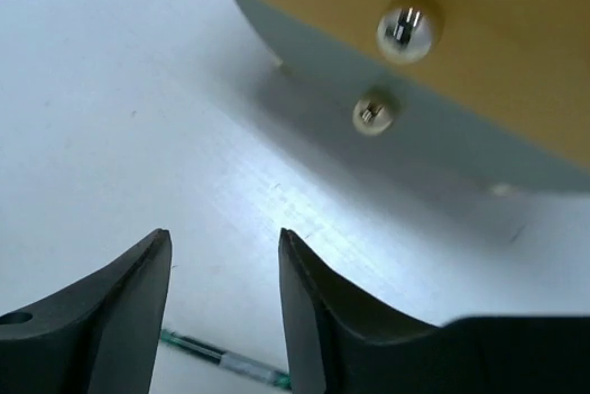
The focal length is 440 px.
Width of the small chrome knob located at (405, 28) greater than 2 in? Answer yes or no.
No.
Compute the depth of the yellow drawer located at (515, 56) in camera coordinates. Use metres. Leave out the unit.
0.145
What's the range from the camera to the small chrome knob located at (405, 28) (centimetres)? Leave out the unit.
15.1
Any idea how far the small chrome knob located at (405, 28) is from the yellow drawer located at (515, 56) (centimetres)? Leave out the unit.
3.7
